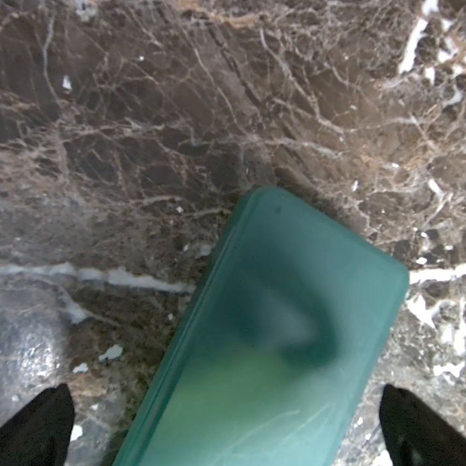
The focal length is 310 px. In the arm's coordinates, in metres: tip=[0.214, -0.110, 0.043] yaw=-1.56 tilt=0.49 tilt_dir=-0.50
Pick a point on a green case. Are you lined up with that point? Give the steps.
Green case: at (250, 403)
Going straight down, the gripper lands at: (228, 392)
Error right in the image ≈ 0.008 m
Error up in the image ≈ -0.005 m
Image right, in the arm's axes = (cos(yaw), sin(yaw)) = (cos(-1.56), sin(-1.56)) = (0.011, -1.000)
Image up, in the arm's axes = (-sin(yaw), cos(yaw)) = (1.000, 0.011)
Move = error right * image right + error up * image up = 0.008 * (0.011, -1.000) + (-0.005) * (1.000, 0.011) = (-0.005, -0.008) m
Goal = tip + move = (0.214, -0.110) + (-0.005, -0.008) = (0.209, -0.118) m
Distance to move = sqrt((-0.005)^2 + (-0.008)^2) = 0.009 m
Lined up (within 0.02 m)? 0.009 < 0.02, so yes
